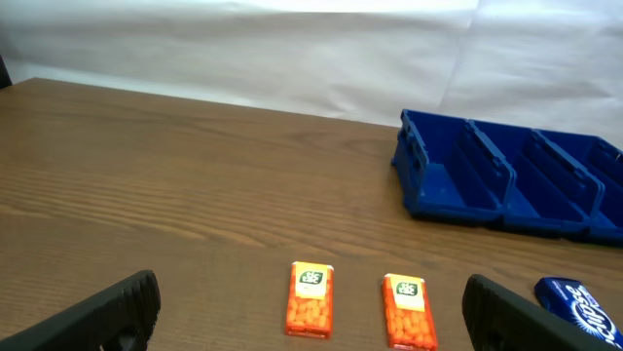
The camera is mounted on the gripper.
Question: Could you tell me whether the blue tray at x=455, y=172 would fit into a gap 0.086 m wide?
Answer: no

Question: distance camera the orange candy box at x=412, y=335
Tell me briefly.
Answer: Around 0.250 m.

